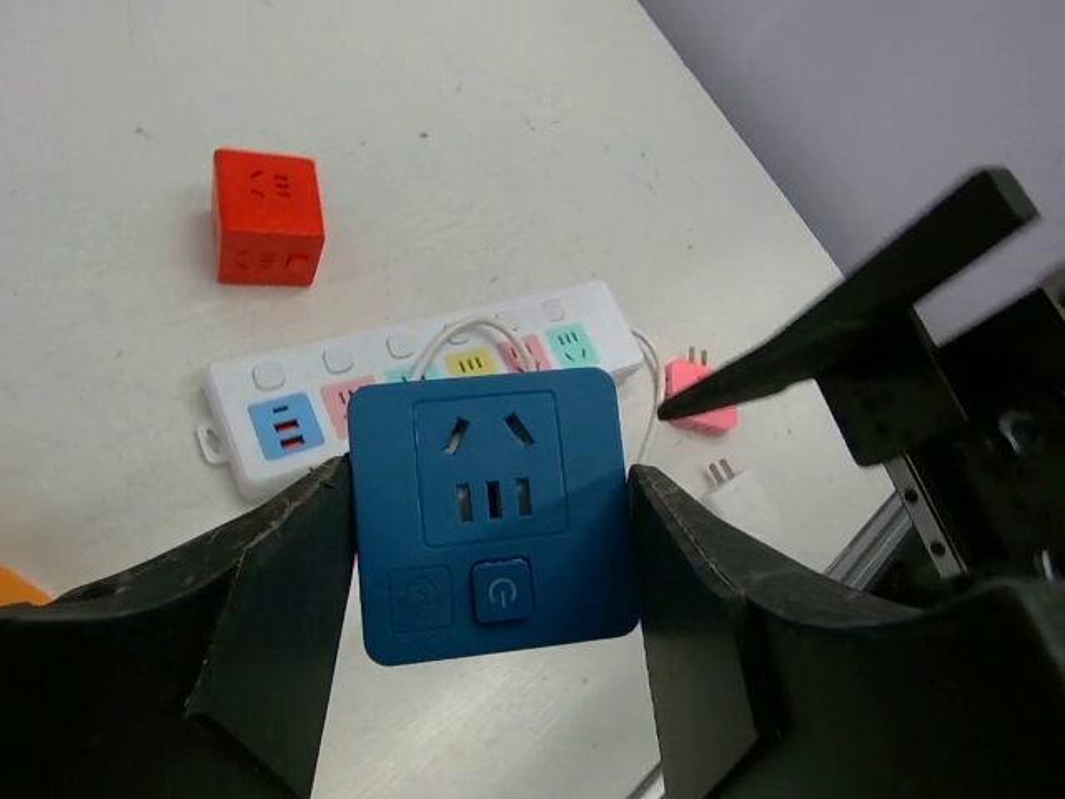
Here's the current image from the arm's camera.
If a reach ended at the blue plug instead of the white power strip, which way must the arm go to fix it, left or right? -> left
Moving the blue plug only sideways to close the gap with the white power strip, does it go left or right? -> left
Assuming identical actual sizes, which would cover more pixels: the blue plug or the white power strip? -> the blue plug
